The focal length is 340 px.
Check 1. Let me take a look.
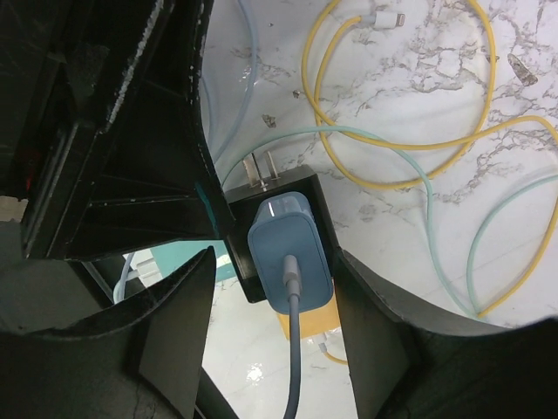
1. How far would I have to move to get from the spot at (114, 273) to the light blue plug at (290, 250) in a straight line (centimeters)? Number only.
17.7
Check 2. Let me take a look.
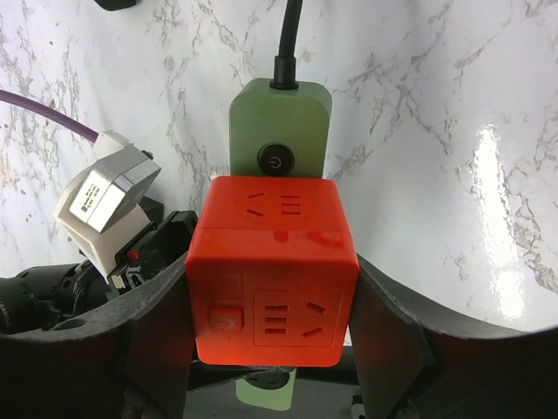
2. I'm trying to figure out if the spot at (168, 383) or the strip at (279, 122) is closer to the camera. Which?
spot at (168, 383)
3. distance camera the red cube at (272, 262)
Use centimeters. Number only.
11.1
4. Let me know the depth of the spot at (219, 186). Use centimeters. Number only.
14.9
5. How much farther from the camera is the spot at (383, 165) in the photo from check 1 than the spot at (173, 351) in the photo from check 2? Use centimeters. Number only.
12.9
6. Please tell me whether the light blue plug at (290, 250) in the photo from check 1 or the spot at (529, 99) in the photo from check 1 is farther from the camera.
spot at (529, 99) in the photo from check 1
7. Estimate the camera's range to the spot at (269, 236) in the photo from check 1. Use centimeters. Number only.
13.2
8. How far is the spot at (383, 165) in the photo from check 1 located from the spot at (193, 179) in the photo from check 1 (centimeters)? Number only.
14.7
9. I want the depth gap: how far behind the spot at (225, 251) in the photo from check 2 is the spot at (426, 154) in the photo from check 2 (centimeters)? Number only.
11.9
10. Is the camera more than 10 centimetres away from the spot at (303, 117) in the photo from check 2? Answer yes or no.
yes
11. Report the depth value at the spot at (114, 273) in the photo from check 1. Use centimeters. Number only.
25.3
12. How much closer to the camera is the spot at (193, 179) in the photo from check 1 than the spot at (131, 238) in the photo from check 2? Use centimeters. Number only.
9.3
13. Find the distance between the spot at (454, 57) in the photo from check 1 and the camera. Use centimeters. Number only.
21.8
